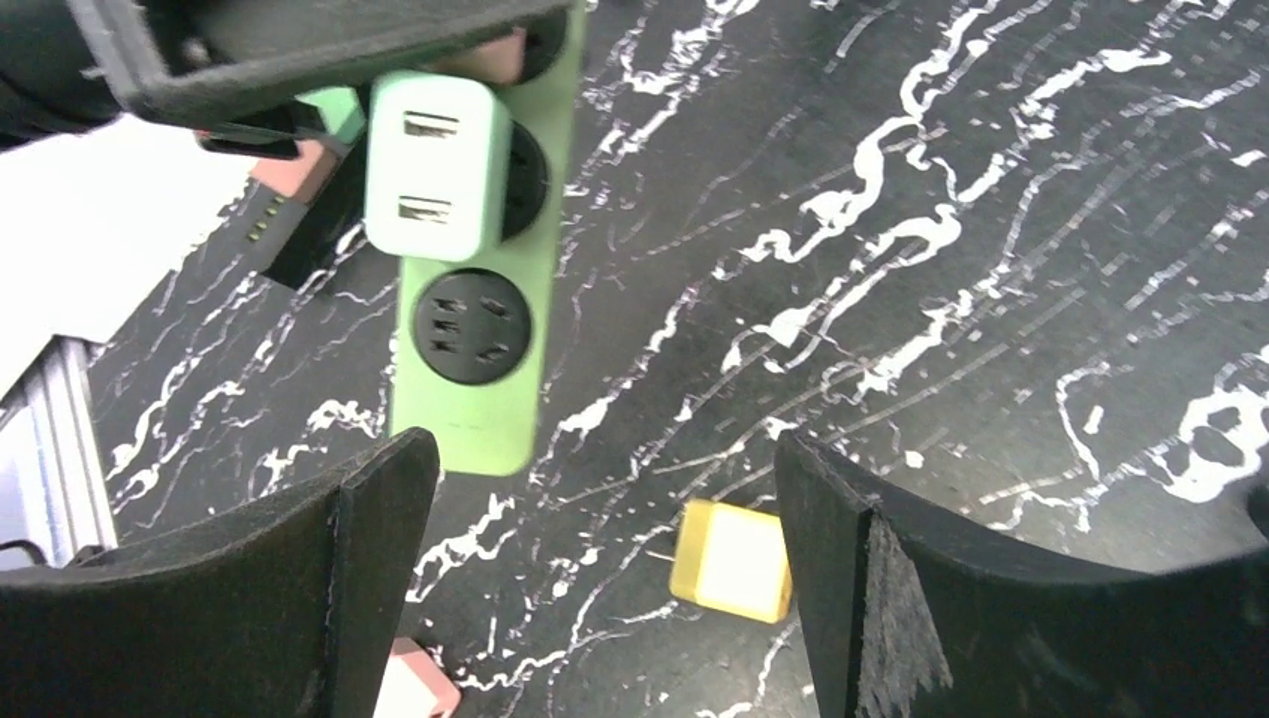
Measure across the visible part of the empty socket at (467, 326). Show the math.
True size: about 3.5 cm
Endpoints: (413, 326), (531, 326)
Size in the image = 531 - 413 = 118 px
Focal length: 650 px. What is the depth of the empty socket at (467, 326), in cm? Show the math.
Depth = focal length * true size / size in the image = 650 * 3.5 / 118 = 19.3 cm
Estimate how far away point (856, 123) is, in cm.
31.2
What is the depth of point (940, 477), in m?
0.26
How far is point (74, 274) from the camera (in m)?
0.55
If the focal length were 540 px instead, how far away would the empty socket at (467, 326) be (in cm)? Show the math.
Depth = focal length * true size / size in the image = 540 * 3.5 / 118 = 16.0 cm
